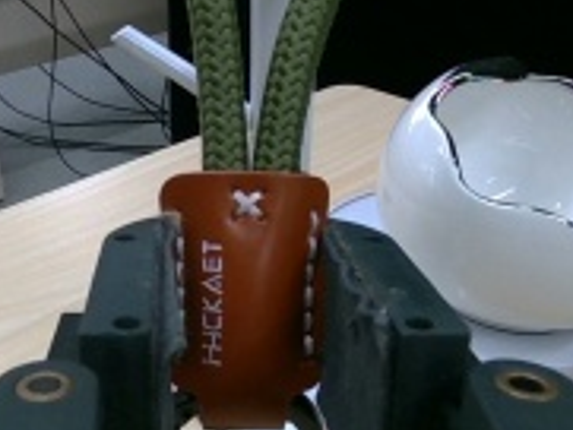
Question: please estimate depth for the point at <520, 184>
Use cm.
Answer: 37cm

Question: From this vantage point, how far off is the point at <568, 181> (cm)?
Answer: 37cm

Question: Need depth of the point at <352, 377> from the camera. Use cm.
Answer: 9cm

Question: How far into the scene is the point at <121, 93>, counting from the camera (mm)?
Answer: 1990mm

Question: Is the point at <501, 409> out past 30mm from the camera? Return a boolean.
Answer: true

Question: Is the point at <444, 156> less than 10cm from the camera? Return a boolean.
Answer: false

